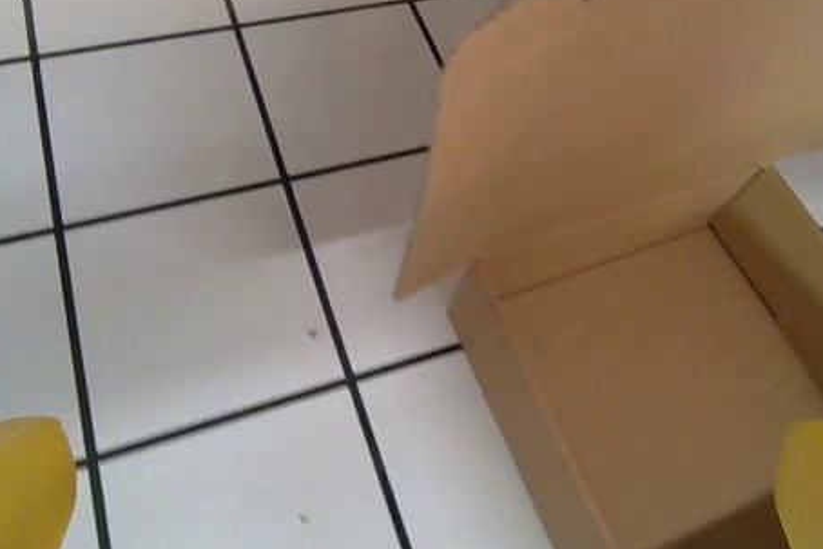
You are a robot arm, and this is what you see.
Counting only the direction the gripper points, the box at pixel column 657, row 308 is ahead of the jaw tips by 20.5cm.
The lateral shift required before the jaws line up with the box at pixel column 657, row 308 is 11.0cm right.
